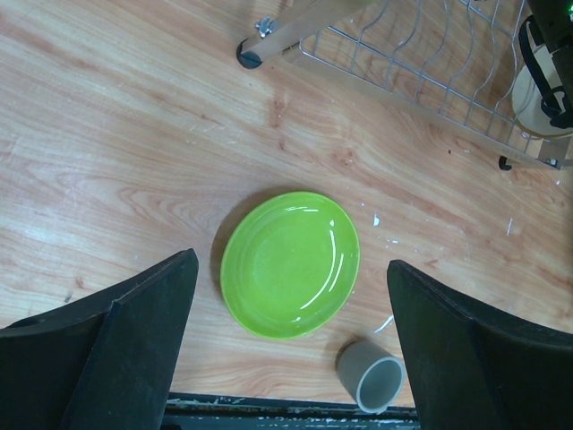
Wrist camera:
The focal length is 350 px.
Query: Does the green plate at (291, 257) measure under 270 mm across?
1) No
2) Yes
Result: 2)
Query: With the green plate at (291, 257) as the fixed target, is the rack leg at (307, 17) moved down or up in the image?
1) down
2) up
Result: 1)
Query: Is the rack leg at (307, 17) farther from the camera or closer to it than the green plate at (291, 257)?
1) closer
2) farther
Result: 1)
